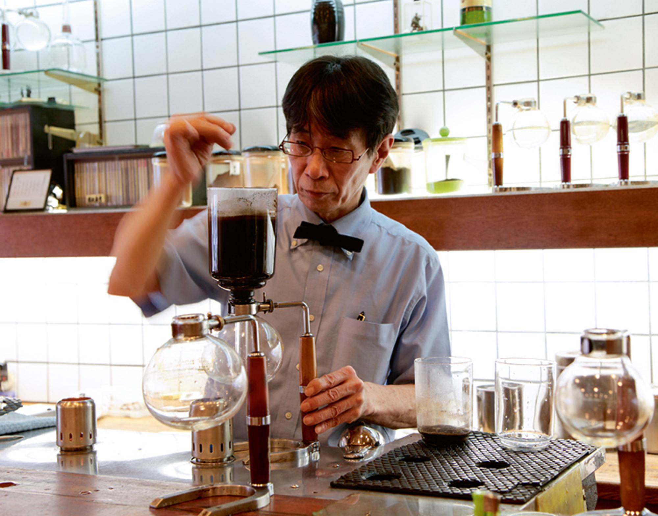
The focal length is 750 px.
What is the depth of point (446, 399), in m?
1.292
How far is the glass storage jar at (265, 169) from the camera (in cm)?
248.8
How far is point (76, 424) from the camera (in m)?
1.423
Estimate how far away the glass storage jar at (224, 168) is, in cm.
261.3
